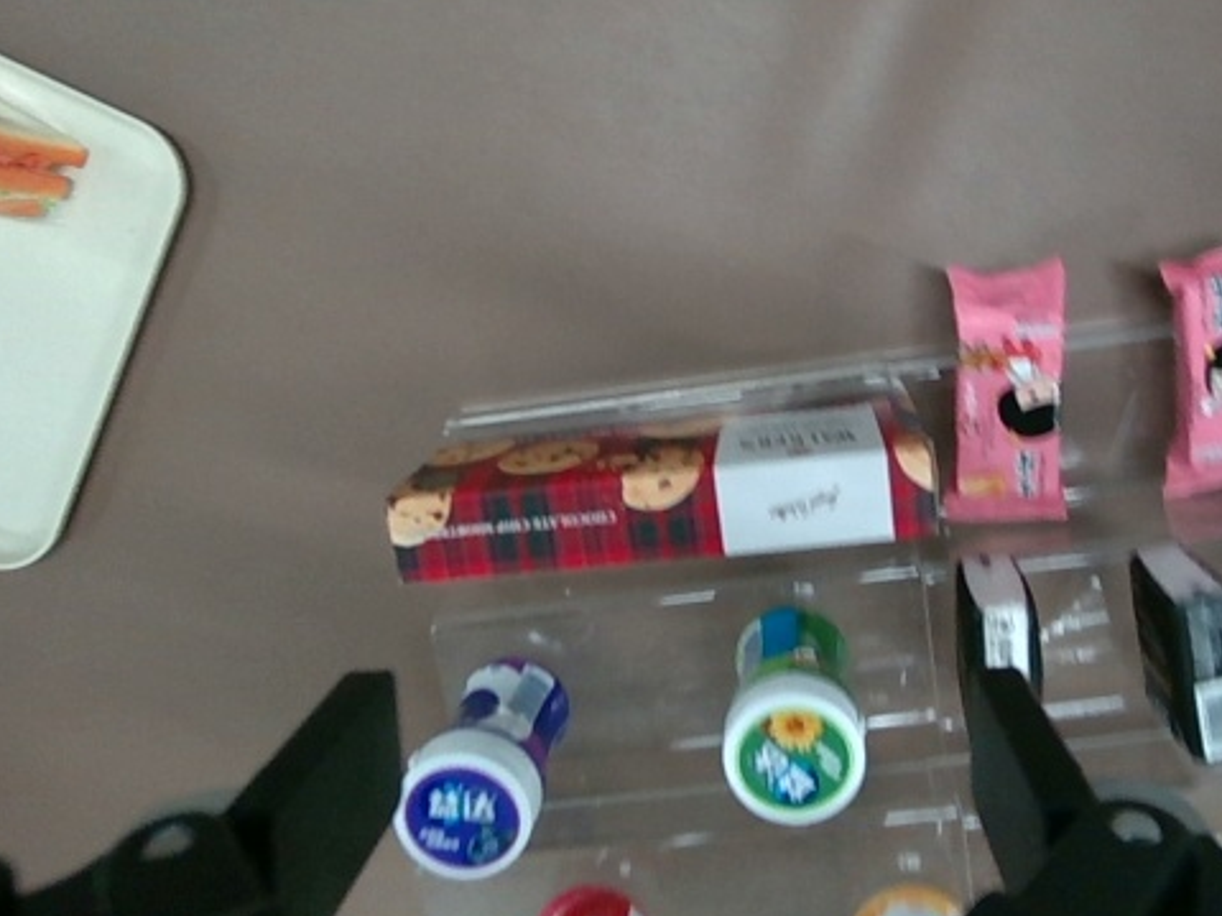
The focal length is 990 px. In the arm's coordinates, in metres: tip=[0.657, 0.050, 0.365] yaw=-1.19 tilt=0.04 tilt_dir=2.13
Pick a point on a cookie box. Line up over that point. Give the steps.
Cookie box: pixel (809, 478)
Going straight down, the gripper lands at: (770, 345)
Error right in the picture ≈ 0.019 m
Error up in the picture ≈ -0.042 m
Picture right, in the arm's axes = (cos(yaw), sin(yaw)) = (cos(-1.19), sin(-1.19)) = (0.372, -0.928)
Picture up, in the arm's axes = (-sin(yaw), cos(yaw)) = (0.928, 0.372)
Move = error right × picture right + error up × picture up = 0.019 × (0.372, -0.928) + (-0.042) × (0.928, 0.372) = (-0.032, -0.033) m
Target = tip + move = (0.657, 0.050) + (-0.032, -0.033) = (0.625, 0.017) m
Length of the move = √((-0.032)² + (-0.033)²) = 0.046 m
Lined up before the move (within 0.02 m)? 0.046 ≥ 0.02, so no
